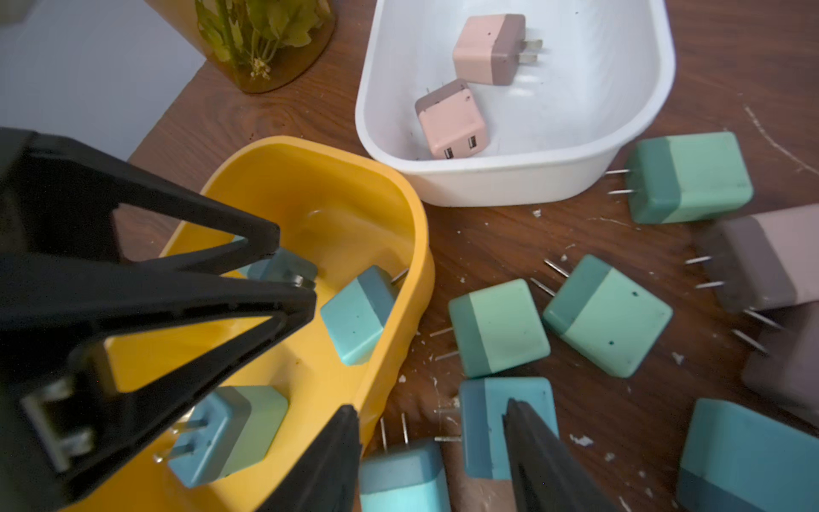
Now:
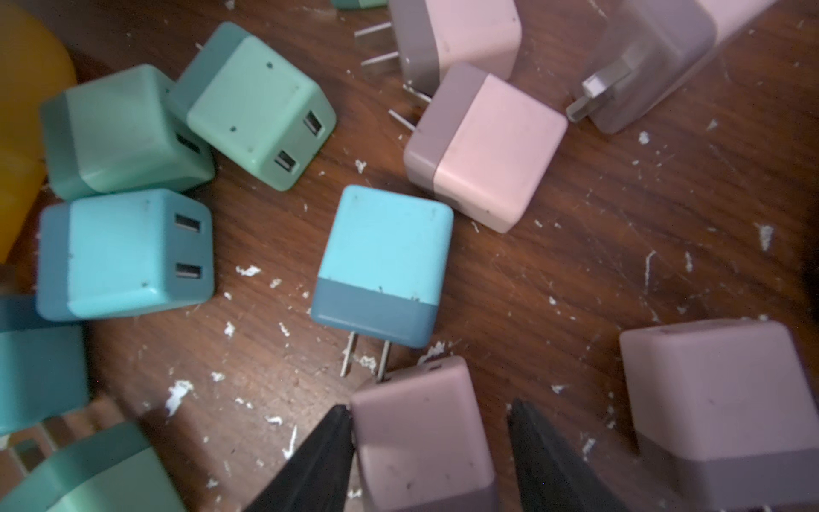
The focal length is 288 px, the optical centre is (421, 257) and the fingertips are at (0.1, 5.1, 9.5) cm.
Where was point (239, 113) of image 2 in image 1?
[613, 331]
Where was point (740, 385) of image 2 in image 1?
out of view
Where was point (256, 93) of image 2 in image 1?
[626, 315]
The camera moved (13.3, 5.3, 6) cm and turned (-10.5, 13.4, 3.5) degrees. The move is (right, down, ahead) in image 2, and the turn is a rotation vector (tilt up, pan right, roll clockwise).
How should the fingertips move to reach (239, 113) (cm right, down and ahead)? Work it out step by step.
Match in image 1: (613, 331)
Lens distortion: small
Without the rotation = (613, 331) rotated by (10.5, -13.4, -3.5) degrees = (526, 263)
Parallax in x = 526 - 239 = 287 px
Pixels from centre = 526 - 421 = 105 px
Depth = (focal length * move right - pixels from centre * move ahead) / parallax = (288 * 13.3 - 105 * 6) / 287 = (3830.4 - 630) / 287 = 3200.4 / 287 = 11.2 cm
Right of the camera: about -7.2 cm
Down from the camera: about -5.2 cm
Offset = (right, down, depth) - fingertips = (-7.2, -5.2, 11.2) - (0.1, 5.1, 9.5) = (-7.3, -10.3, 1.7) cm
Would the fingertips close on that exact spot? no
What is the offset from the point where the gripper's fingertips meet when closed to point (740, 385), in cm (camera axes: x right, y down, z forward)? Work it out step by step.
Match in image 1: out of view, so can't triangulate
Depth: about 8.7 cm
Right of the camera: about 9.7 cm
Down from the camera: about 3.6 cm
Offset = (right, down, depth) - fingertips = (9.7, 3.6, 8.7) - (0.1, 5.1, 9.5) = (9.6, -1.5, -0.8) cm
Would the fingertips close on that exact spot? no
